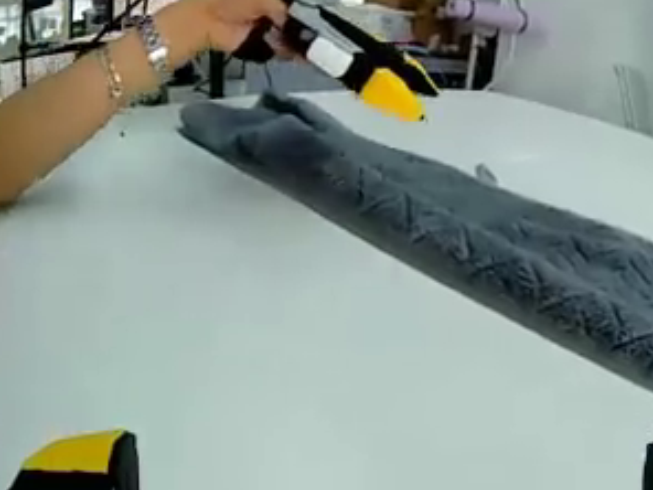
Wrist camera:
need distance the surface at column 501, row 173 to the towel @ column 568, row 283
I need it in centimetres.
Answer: Roughly 28.4 cm in a straight line.
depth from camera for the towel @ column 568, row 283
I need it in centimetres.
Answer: The depth is 23.6 cm.
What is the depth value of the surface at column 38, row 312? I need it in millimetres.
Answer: Close to 227 mm.
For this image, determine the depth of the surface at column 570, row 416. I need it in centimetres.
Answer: 17.6 cm or so.
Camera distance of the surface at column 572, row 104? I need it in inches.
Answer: About 94.9 in.
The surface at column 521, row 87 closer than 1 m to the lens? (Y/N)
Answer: N
